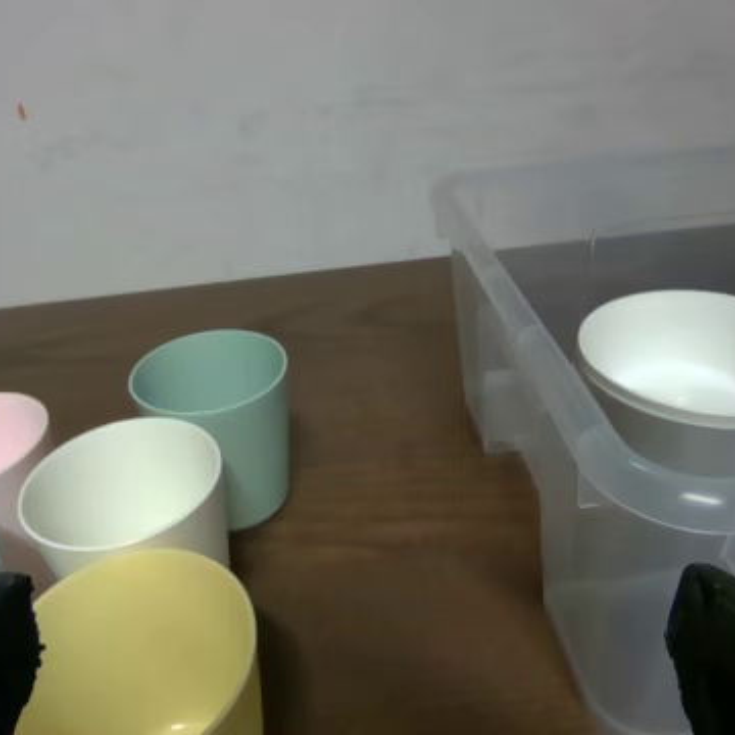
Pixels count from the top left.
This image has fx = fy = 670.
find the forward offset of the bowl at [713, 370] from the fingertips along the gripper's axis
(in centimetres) Around 24.8 centimetres.
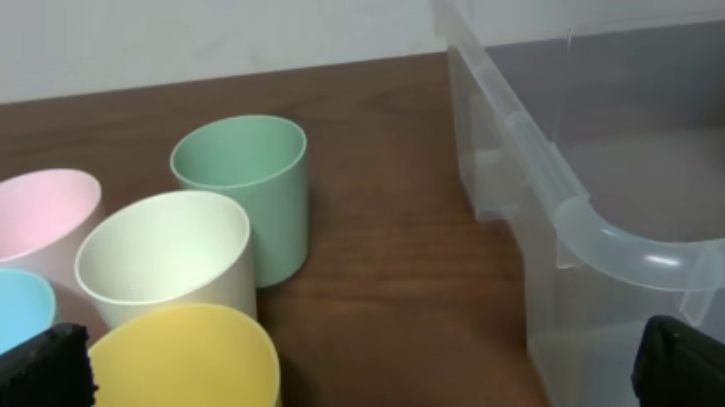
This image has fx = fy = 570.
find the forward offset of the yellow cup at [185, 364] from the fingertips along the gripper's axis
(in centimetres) Around 9.5 centimetres.
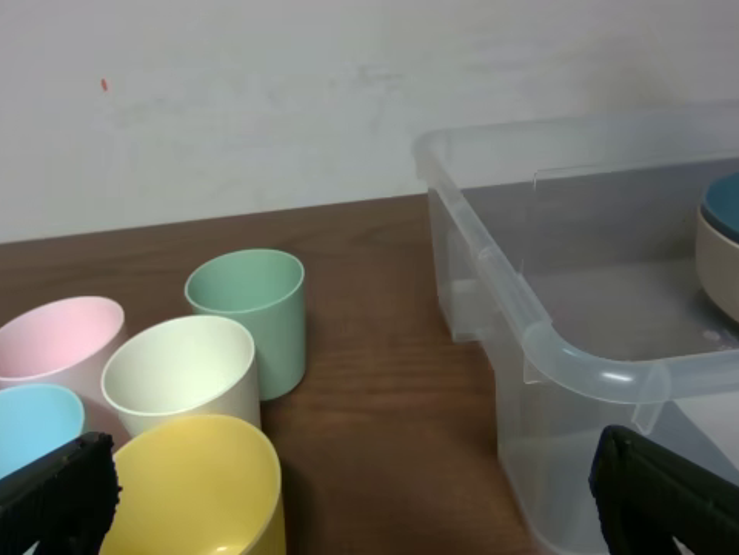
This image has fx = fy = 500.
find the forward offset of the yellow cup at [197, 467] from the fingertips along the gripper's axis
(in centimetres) Around 9.5 centimetres.
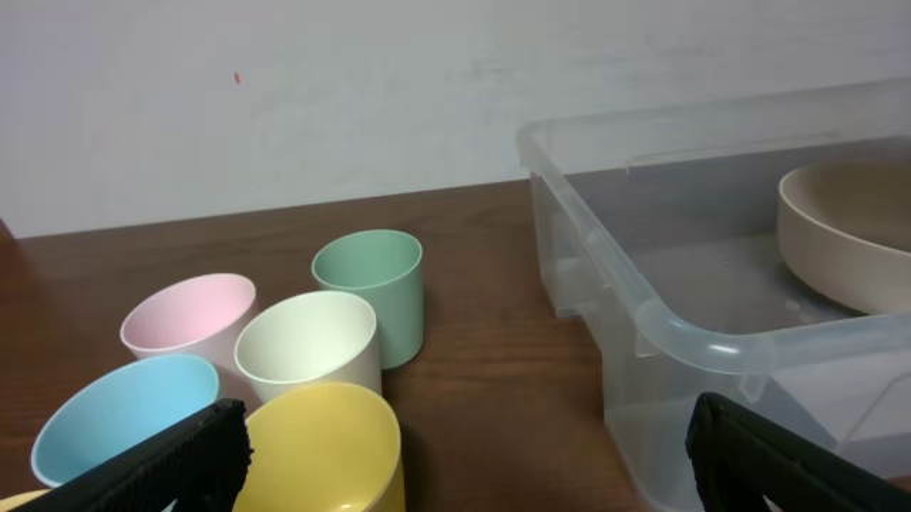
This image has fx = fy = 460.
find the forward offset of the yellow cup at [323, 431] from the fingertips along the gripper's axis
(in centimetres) Around 9.5 centimetres.
